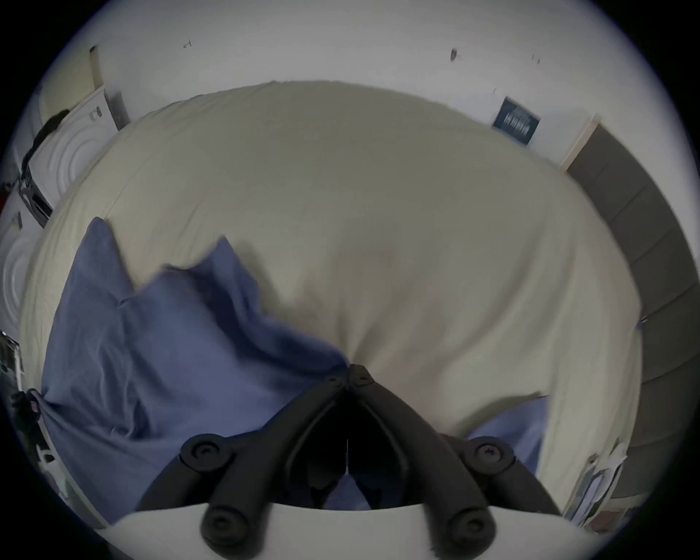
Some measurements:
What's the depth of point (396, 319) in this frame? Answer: approx. 16.6 centimetres
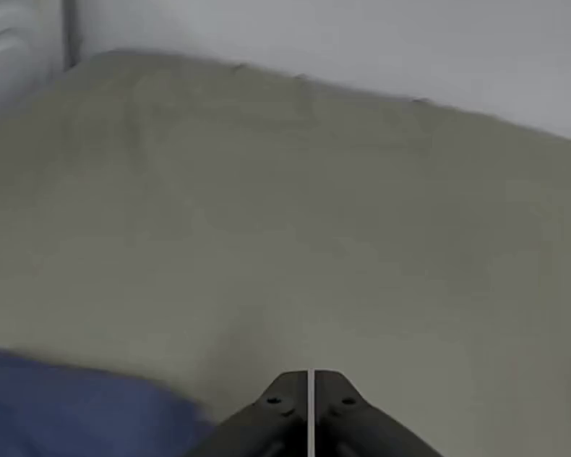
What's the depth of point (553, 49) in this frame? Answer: approx. 63.3 centimetres
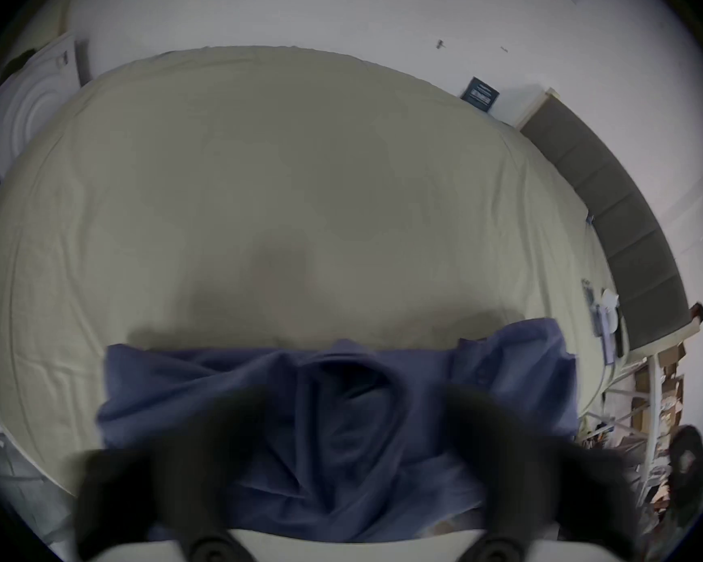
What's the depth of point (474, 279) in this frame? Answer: approx. 21.5 centimetres
